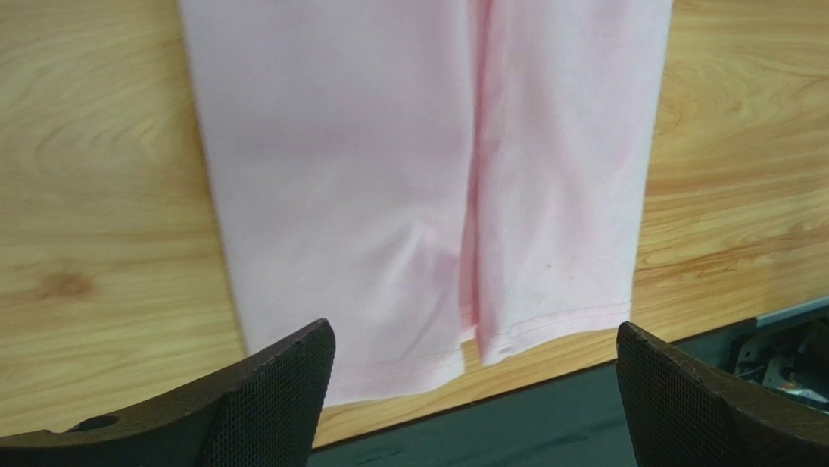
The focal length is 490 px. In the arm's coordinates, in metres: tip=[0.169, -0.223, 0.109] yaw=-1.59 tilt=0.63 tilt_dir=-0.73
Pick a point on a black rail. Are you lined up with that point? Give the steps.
Black rail: pixel (462, 446)
Going straight down, the gripper lands at: (381, 229)
Error right in the picture ≈ 0.045 m
Error up in the picture ≈ -0.153 m
Picture right, in the arm's axes = (cos(yaw), sin(yaw)) = (cos(-1.59), sin(-1.59)) = (-0.019, -1.000)
Picture up, in the arm's axes = (-sin(yaw), cos(yaw)) = (1.000, -0.019)
Move = error right × picture right + error up × picture up = 0.045 × (-0.019, -1.000) + (-0.153) × (1.000, -0.019) = (-0.154, -0.042) m
Target = tip + move = (0.169, -0.223) + (-0.154, -0.042) = (0.015, -0.265) m
Distance to move = √((-0.154)² + (-0.042)²) = 0.160 m
Lined up (within 0.02 m)? 0.160 ≥ 0.02, so no
